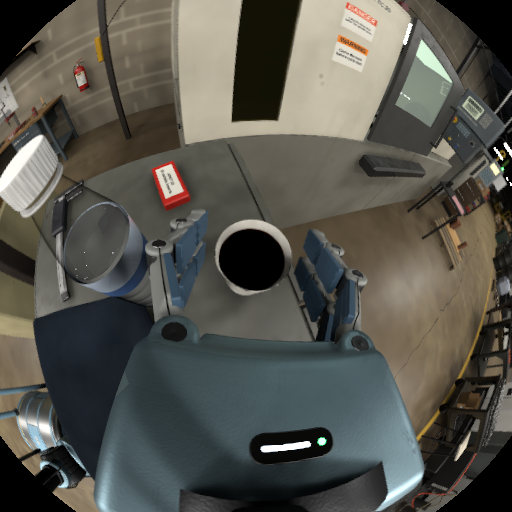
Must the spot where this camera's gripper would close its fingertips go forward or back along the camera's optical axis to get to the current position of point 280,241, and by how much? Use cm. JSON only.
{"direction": "forward", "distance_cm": 3.2}

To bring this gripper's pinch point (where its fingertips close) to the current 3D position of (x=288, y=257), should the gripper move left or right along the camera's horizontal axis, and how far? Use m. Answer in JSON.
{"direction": "right", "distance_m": 0.030}

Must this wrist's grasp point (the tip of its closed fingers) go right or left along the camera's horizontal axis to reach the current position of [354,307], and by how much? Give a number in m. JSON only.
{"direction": "right", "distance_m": 0.045}

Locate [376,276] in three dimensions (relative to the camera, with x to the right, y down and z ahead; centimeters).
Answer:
(108.2, 18.4, 144.8)

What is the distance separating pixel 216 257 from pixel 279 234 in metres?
0.06

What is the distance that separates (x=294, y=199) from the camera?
3.382 feet

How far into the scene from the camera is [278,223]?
4.142 ft

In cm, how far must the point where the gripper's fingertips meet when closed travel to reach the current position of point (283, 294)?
10.2

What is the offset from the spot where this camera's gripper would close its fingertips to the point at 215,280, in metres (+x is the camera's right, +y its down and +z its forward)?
(-0.048, 0.032, 0.074)

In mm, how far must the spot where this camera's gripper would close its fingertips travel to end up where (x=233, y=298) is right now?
92

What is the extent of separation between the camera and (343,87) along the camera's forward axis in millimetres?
421

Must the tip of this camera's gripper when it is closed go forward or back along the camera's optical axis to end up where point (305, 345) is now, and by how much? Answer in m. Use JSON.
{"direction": "back", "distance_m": 0.092}

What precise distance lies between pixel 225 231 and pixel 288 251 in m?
0.06

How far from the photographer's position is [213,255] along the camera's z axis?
0.23m

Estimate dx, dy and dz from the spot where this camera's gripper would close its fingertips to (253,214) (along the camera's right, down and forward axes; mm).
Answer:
(-3, -57, 118)

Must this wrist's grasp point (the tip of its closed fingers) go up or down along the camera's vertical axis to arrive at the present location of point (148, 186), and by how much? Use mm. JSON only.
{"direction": "up", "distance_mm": 110}

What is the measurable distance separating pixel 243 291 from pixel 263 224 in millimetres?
65

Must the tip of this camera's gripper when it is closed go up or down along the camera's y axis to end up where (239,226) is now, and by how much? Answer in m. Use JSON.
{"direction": "up", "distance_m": 0.025}

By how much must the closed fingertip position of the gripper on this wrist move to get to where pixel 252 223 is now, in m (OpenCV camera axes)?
(-0.003, -0.028, 0.029)

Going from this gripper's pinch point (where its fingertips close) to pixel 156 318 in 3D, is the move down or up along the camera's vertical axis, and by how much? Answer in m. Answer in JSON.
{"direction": "down", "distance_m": 0.025}
